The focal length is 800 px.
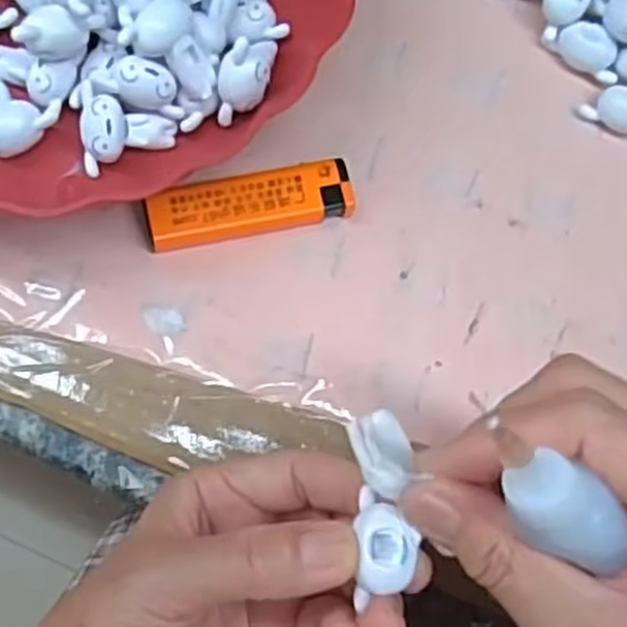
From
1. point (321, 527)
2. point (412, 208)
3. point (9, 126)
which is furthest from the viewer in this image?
point (412, 208)

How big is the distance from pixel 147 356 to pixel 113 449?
3.8cm

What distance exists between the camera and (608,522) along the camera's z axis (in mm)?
191

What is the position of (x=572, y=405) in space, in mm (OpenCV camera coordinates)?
(62, 22, 198)

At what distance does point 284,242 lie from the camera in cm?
31.9

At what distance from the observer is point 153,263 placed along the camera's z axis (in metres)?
0.308

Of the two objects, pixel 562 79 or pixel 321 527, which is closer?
pixel 321 527

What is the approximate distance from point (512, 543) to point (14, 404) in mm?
189

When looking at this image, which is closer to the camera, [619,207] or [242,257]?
[242,257]

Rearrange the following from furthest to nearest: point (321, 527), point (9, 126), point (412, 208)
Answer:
point (412, 208), point (9, 126), point (321, 527)

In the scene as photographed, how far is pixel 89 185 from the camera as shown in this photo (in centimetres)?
30.7

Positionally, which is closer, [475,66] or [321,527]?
[321,527]

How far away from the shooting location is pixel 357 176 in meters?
0.331

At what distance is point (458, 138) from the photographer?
13.48 inches

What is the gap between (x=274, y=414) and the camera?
30.0 cm

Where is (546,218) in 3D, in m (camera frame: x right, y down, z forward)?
(0.094, -0.038, 0.338)

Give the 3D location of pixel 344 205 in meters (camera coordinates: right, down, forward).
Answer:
(0.011, -0.042, 0.315)

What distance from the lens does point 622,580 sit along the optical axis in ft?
0.642

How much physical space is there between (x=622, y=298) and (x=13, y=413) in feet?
0.800

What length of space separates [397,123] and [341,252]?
0.061 meters

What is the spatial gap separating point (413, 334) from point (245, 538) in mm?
128

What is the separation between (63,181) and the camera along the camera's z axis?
306 mm

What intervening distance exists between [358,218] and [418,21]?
0.095 meters
